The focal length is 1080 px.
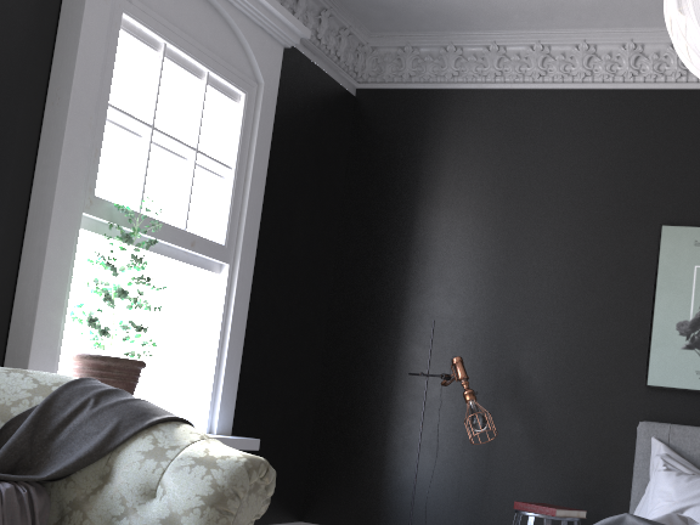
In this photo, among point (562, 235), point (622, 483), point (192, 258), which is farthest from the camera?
point (562, 235)

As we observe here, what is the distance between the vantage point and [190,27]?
5.89m

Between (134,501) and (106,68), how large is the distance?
249 cm

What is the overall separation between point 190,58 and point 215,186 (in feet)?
2.43

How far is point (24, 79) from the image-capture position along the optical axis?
4.89 meters

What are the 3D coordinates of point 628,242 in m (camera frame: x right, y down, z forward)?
(1.85, -0.13, 7.07)

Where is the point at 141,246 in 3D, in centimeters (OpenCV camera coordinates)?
(-100, -8, 524)

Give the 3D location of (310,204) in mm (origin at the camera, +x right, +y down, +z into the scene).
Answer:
(-270, -398, 7512)

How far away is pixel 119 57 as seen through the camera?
5362mm

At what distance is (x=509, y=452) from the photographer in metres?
7.13

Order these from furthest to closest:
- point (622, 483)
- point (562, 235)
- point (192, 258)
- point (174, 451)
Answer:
point (562, 235)
point (622, 483)
point (192, 258)
point (174, 451)

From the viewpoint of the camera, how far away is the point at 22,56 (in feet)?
16.0

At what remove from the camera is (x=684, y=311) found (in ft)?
22.3

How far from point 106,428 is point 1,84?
1.90m

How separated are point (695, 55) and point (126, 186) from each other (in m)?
3.07

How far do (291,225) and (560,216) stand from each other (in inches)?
72.0

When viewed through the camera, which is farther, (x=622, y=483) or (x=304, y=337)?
(x=304, y=337)

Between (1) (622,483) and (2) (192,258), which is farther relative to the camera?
(1) (622,483)

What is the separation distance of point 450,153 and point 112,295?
322 centimetres

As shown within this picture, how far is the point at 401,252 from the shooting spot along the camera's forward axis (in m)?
7.71

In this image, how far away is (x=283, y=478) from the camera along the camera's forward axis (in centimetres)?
737

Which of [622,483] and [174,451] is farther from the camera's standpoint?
[622,483]

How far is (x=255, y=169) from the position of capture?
651 centimetres
